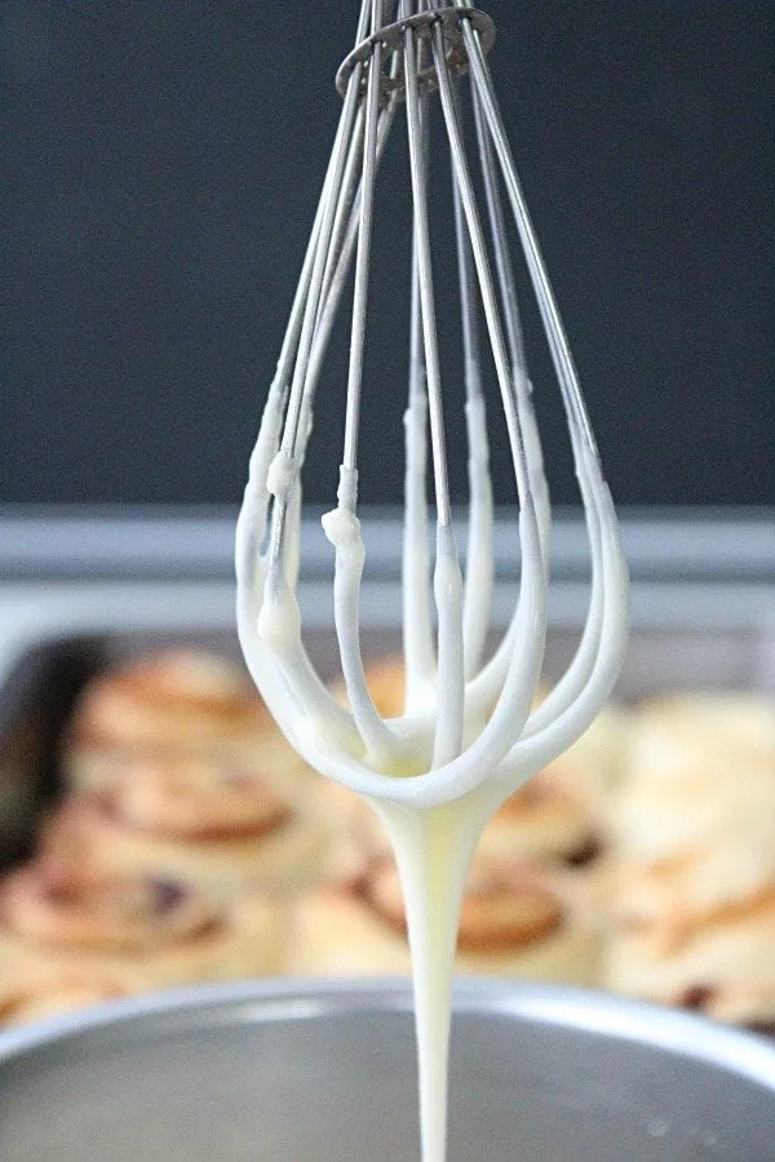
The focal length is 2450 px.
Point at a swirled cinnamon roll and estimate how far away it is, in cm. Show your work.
Location: (486, 927)
Edge pixels: (295, 922), (592, 932)
Span in the image = √((592 - 295)² + (932 - 922)²) = 297 px
Physical span ≈ 8.2 cm
Depth = focal length × physical span / span in the image = 2450 × 8.2 / 297 = 67.6 cm
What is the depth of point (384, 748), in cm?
46.9
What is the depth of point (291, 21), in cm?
83.6
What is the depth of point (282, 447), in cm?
44.9
